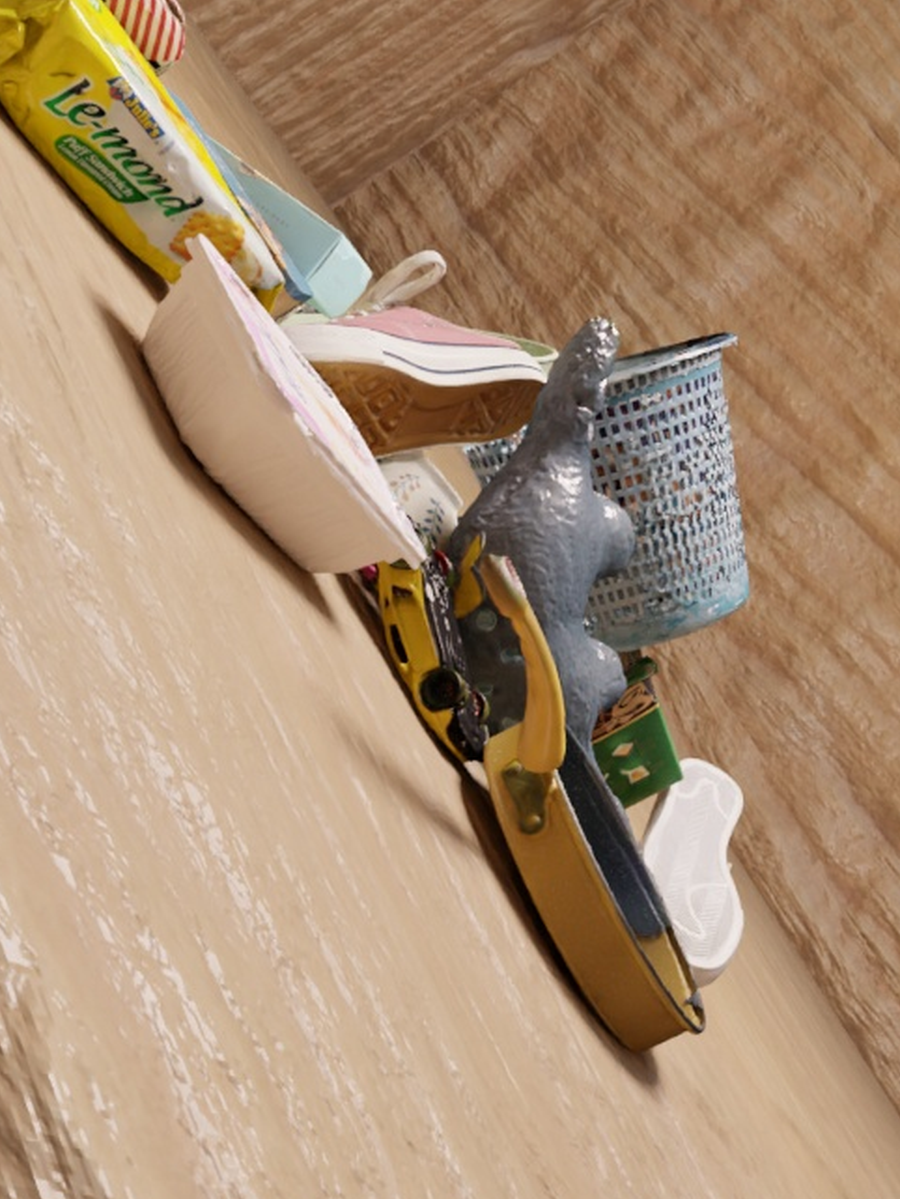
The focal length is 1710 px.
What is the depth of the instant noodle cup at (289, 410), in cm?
86.5
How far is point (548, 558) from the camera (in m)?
1.019
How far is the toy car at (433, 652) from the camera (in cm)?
97.6
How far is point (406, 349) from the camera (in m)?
1.280
